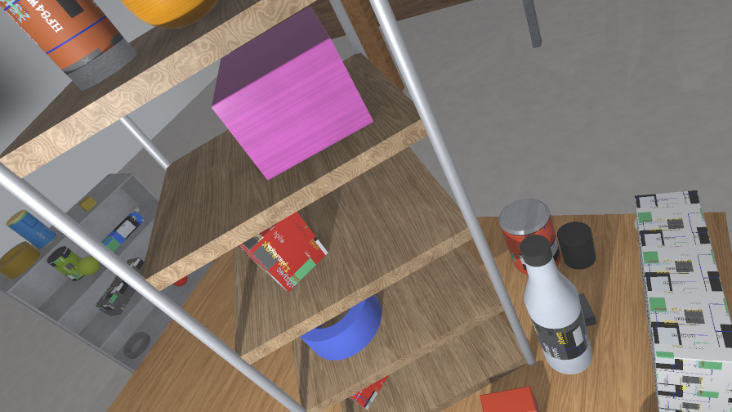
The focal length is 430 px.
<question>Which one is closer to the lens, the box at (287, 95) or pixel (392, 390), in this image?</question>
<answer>the box at (287, 95)</answer>
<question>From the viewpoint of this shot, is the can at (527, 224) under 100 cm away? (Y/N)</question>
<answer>Y</answer>
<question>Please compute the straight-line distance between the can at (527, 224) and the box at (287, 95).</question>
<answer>approx. 42.7 cm</answer>
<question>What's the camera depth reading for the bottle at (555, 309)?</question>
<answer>approx. 48.5 cm</answer>
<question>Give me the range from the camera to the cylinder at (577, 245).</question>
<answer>approx. 63.5 cm</answer>
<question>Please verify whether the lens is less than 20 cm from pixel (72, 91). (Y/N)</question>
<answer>N</answer>
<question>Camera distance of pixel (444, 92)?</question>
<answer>approx. 273.1 cm</answer>
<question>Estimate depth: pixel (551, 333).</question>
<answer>approx. 51.4 cm</answer>
